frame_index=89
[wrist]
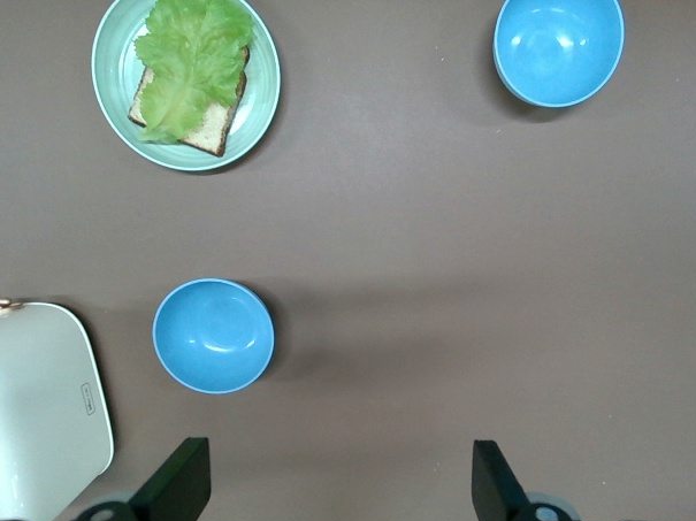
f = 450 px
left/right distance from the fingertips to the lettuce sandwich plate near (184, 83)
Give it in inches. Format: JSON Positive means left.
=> {"left_in": 7.4}
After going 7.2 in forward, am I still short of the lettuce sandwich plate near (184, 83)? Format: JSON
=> {"estimate": true}
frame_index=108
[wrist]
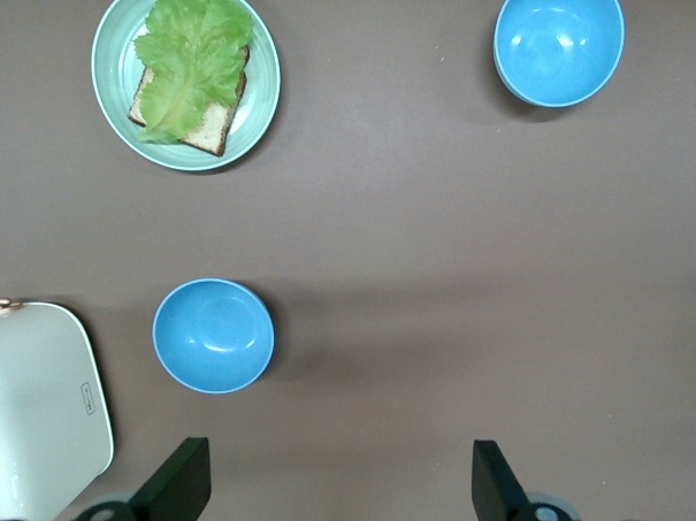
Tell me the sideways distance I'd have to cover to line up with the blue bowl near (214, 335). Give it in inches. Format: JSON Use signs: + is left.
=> {"left_in": 7.1}
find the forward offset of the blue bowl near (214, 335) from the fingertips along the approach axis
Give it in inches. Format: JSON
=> {"estimate_in": 14.7}
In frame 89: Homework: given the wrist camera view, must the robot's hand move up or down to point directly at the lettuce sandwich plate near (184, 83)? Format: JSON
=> {"estimate": "up"}
